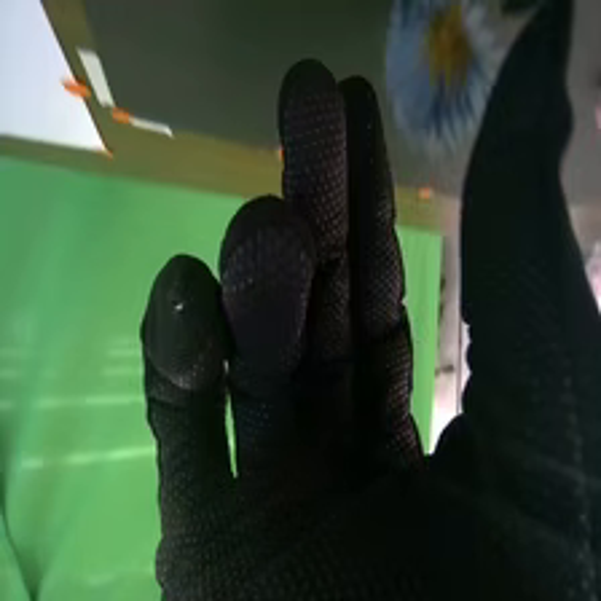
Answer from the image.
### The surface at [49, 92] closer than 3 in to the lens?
no

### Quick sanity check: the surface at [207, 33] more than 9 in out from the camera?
no

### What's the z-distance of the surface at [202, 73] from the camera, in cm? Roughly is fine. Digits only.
16

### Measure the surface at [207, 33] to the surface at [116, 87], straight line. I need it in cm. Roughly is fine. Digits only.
7

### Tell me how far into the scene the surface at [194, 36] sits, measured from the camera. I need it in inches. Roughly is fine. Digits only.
5

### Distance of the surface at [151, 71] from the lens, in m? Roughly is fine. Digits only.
0.16

